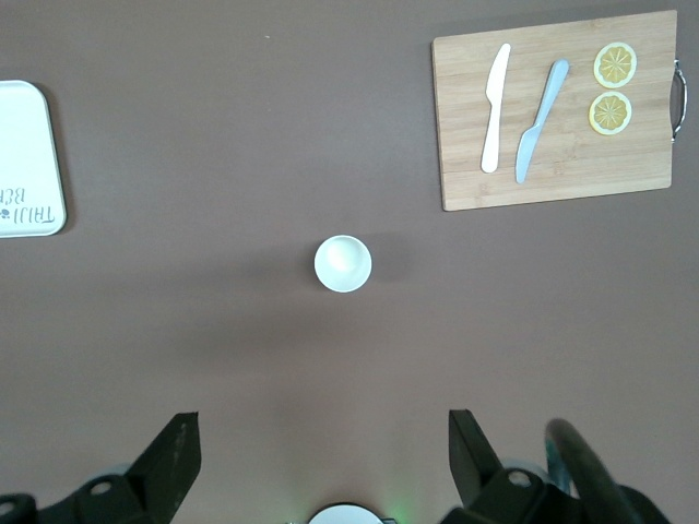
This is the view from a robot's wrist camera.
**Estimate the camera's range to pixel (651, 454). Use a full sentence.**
Along the camera's viewing axis, pixel (651, 454) is 27 in out.

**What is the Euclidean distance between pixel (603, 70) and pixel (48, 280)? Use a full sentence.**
Between pixel (603, 70) and pixel (48, 280), the distance is 34 in.

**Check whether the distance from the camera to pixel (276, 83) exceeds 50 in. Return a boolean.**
False

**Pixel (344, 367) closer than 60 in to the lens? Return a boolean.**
True

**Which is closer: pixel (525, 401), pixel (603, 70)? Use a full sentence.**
Measured from the camera, the closer of pixel (525, 401) and pixel (603, 70) is pixel (603, 70).

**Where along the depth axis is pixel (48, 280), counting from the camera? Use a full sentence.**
Along the camera's viewing axis, pixel (48, 280) is 26 in out.

